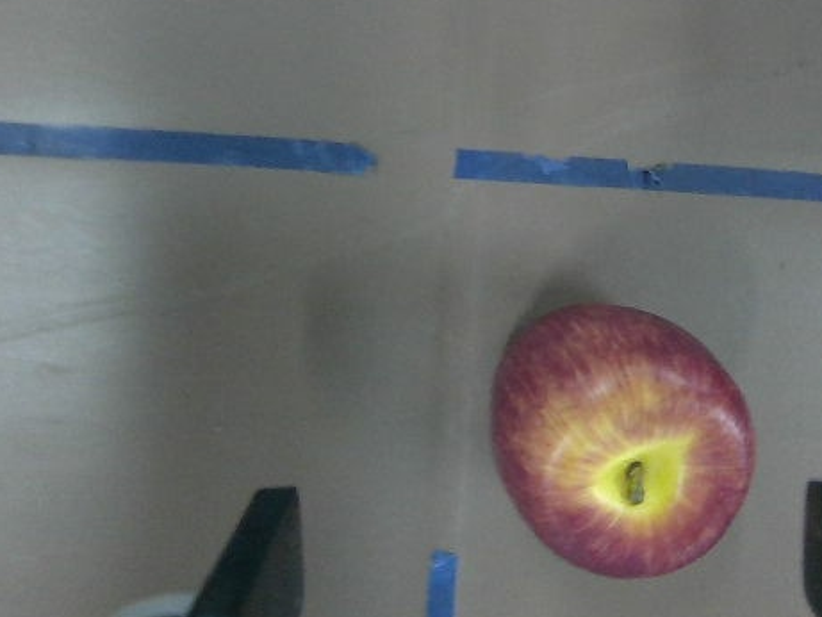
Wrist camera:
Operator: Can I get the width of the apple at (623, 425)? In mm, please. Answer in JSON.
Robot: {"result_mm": 74}
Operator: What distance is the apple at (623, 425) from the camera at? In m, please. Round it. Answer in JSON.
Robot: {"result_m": 0.23}
